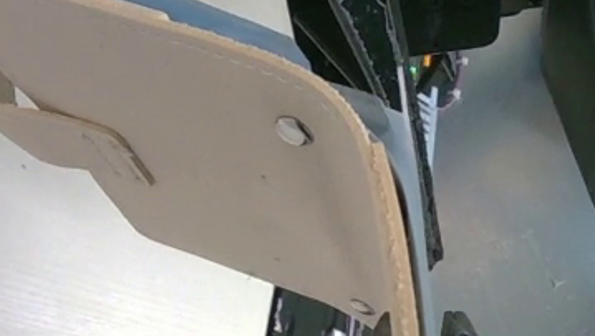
Roughly how far is the spot at pixel (506, 201) from the spot at pixel (516, 25) in the actual scene (metres)? -> Roughly 0.239 m in a straight line.
Roughly how far is the spot at pixel (501, 149) from the spot at pixel (45, 184) in the actual scene (metres)? -> Roughly 0.437 m in a straight line.
Roughly how far is the spot at pixel (446, 123) from the spot at pixel (395, 250) in the actual scene (metres)? -> Roughly 0.592 m in a straight line.
what depth is the spot at pixel (395, 250) at
(Unit: metres) -> The spot at pixel (395, 250) sits about 0.101 m away.
The spot at pixel (501, 149) — depth (metres)? -> Close to 0.711 m.
